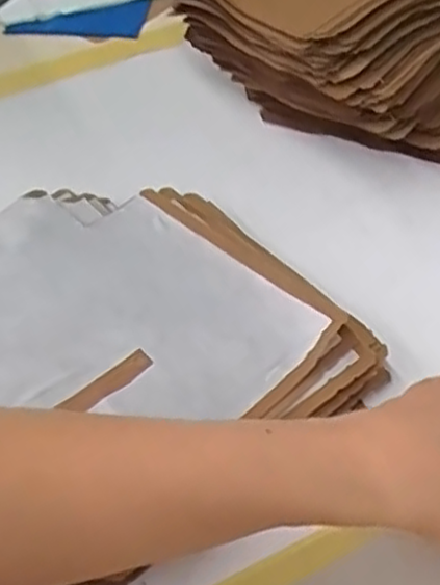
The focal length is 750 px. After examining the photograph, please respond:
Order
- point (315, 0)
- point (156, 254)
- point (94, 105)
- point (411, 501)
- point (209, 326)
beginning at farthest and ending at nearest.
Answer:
point (94, 105) → point (315, 0) → point (156, 254) → point (209, 326) → point (411, 501)

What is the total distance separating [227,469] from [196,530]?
0.098 feet

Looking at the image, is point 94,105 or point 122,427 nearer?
point 122,427

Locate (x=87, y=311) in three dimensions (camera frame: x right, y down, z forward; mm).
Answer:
(-79, 11, 453)

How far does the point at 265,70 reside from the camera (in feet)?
1.891

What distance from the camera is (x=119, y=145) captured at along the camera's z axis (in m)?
0.792

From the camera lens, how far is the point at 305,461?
0.285 meters

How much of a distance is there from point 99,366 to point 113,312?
0.119 feet

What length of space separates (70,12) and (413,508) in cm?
63.9

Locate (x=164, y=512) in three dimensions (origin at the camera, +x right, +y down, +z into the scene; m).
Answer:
(-0.020, 0.081, 0.288)

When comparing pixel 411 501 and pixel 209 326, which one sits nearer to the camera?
pixel 411 501

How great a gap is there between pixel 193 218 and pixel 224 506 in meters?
0.266

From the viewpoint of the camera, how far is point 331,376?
1.354 feet

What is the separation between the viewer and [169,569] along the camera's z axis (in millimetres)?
364

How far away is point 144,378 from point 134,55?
40.4 cm

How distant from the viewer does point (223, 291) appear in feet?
1.486

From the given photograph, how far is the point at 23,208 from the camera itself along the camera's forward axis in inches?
20.90

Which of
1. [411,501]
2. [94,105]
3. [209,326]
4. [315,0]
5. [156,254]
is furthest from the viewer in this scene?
[94,105]

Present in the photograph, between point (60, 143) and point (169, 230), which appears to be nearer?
point (169, 230)

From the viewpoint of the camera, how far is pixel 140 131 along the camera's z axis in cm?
78.2

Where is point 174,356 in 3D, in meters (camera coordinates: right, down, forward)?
(-0.025, 0.035, 0.422)

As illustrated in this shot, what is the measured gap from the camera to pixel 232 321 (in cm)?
43.4
